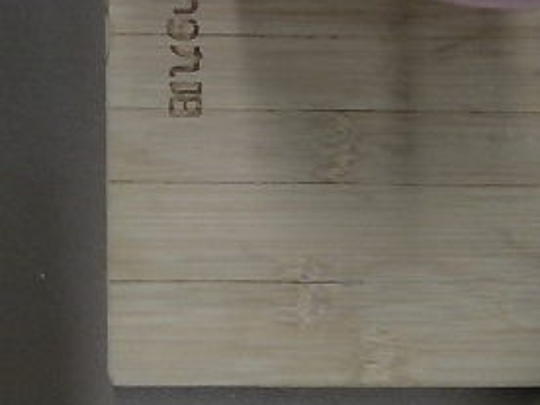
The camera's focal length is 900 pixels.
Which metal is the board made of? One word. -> Wood
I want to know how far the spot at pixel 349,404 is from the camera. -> 30.4 cm
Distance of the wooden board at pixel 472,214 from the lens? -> 28.6 cm
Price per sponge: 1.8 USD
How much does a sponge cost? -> A sponge costs 1.8 USD.
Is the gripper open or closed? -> Can't tell from this view
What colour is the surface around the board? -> The surface around the board is dark grey.
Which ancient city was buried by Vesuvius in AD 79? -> Pompeii was buried by the eruption of Vesuvius in AD 79.
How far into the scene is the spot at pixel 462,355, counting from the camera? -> 29.0 cm
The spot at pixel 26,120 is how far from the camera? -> 28.8 cm
